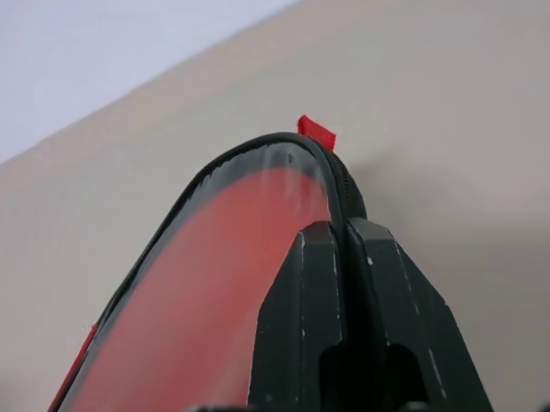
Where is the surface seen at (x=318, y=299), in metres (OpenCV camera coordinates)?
(0.007, 0.015, 0.066)

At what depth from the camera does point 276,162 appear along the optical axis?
15.2 cm

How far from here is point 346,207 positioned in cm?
9.9

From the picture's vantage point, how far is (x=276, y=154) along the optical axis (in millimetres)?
154

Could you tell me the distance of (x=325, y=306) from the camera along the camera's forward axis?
0.213 ft

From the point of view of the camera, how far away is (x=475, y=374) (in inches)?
2.30

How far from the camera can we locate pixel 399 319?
6.3 centimetres

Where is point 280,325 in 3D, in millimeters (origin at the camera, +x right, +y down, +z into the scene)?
(1, 19, 64)

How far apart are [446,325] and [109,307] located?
0.720 feet

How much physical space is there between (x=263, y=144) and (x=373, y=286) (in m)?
0.110

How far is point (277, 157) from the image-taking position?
6.02 inches

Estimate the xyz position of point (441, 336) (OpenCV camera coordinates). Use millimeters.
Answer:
(26, 20, 61)

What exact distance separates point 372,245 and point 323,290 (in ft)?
0.049

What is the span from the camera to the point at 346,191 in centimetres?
10.4

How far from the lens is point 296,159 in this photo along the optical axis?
13.8cm
